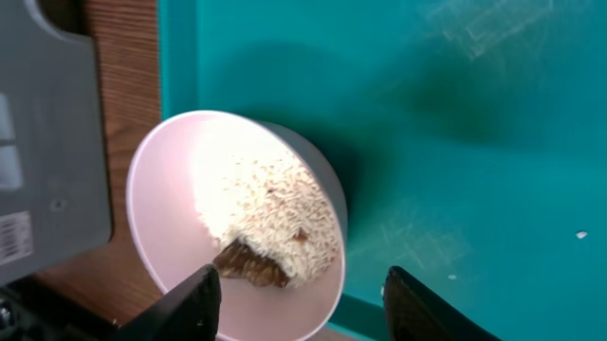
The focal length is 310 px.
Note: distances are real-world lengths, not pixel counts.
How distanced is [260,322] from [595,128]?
0.17 meters

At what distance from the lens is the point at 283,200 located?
16.3 cm

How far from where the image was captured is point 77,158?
22.1 centimetres

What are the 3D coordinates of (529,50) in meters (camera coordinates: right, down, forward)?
(0.092, -0.048, 0.122)

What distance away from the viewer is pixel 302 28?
154 millimetres

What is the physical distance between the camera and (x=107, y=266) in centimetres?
27.9

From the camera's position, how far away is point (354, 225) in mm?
171

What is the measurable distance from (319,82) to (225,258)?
10.8 centimetres

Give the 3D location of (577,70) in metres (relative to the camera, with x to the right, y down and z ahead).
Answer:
(0.107, -0.038, 0.118)

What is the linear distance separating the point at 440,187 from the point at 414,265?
0.151ft

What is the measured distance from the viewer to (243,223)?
0.574 ft

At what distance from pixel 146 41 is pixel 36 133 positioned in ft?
0.30

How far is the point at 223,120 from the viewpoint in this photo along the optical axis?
14.9cm

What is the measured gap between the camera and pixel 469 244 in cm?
15.0

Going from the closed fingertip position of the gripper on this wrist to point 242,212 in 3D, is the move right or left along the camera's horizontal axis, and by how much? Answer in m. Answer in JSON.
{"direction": "left", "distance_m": 0.033}

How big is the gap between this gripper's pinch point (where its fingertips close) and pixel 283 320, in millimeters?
78

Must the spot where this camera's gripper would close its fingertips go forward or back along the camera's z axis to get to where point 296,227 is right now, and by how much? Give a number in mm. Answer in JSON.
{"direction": "forward", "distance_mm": 68}

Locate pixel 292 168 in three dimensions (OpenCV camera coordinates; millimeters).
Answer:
(-4, 0, 157)

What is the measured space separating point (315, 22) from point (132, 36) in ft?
0.42

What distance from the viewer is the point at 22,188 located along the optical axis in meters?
0.20

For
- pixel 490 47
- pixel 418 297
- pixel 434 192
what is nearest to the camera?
pixel 418 297

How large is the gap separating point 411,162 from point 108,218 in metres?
0.24

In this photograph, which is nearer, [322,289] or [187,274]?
[322,289]

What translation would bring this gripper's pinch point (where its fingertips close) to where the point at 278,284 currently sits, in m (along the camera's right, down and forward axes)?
(-0.012, 0.030, 0.077)

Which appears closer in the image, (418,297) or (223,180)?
(418,297)

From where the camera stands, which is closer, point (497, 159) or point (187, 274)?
point (497, 159)

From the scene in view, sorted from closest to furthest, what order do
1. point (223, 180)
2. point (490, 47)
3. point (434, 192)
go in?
1. point (490, 47)
2. point (434, 192)
3. point (223, 180)
